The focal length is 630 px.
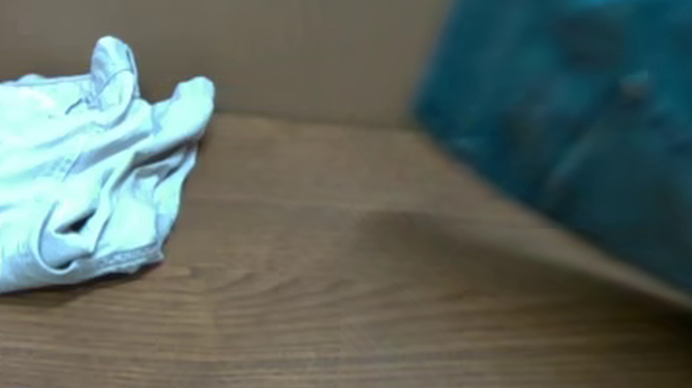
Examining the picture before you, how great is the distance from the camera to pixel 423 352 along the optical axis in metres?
0.350

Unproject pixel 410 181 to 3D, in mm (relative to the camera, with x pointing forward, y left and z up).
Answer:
(528, -54, 10)

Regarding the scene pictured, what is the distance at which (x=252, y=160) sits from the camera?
538 mm

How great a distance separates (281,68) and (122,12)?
6.07 inches

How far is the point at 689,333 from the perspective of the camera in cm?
38.5

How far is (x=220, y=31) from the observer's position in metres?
0.582

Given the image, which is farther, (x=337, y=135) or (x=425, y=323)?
(x=337, y=135)

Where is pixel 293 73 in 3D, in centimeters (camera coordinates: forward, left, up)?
(60.2, 5.1, 11.5)

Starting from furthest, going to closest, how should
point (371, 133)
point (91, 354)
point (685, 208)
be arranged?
point (371, 133), point (91, 354), point (685, 208)

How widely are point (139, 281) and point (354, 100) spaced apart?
1.001ft

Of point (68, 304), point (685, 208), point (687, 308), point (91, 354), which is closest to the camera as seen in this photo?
point (685, 208)

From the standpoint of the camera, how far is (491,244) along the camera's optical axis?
454 mm

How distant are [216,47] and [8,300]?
0.316 metres

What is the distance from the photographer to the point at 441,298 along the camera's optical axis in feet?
1.294

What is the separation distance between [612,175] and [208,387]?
0.233m

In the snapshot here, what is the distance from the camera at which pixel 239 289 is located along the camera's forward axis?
38.4cm

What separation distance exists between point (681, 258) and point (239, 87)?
424mm

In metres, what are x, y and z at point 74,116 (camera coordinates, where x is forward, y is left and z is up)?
(0.496, 0.217, 0.062)

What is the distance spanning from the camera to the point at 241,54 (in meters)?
0.593

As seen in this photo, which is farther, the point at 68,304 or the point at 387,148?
the point at 387,148

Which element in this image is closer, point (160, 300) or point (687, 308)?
point (160, 300)

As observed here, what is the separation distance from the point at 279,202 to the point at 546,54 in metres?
0.236

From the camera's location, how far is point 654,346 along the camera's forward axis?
371 millimetres
